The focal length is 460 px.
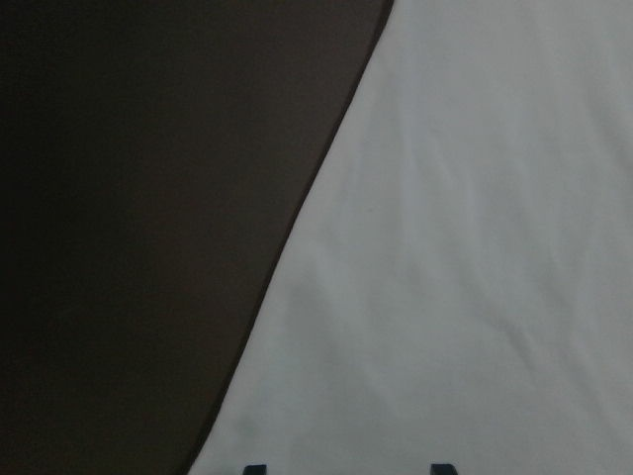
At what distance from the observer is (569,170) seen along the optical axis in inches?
8.88

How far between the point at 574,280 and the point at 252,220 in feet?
0.511

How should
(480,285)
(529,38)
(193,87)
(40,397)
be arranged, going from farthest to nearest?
(529,38) > (480,285) > (193,87) > (40,397)

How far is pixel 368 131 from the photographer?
0.676 feet

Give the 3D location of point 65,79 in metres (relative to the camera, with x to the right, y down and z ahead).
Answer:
(-0.095, -0.060, 0.173)

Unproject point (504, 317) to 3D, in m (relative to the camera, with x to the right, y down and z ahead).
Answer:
(0.086, 0.035, 0.209)

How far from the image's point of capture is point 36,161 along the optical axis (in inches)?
6.64

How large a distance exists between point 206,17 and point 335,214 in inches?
3.85

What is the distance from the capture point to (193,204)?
18.1cm

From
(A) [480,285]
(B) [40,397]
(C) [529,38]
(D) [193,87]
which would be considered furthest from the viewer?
(C) [529,38]

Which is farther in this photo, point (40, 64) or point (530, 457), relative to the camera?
point (530, 457)

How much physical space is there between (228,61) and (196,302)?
0.325 ft

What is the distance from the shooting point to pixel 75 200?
0.171m

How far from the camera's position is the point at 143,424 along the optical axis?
0.170 m

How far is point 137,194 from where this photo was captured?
0.176 m

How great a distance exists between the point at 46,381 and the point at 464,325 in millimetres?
167

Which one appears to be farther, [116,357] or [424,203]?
[424,203]

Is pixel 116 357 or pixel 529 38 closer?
pixel 116 357

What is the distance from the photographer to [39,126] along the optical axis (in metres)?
0.170

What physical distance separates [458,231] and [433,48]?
86mm

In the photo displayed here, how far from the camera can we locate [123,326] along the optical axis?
17.1 cm

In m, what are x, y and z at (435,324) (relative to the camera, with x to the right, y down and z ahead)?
(0.052, 0.037, 0.202)

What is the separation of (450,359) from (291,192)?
0.101 metres
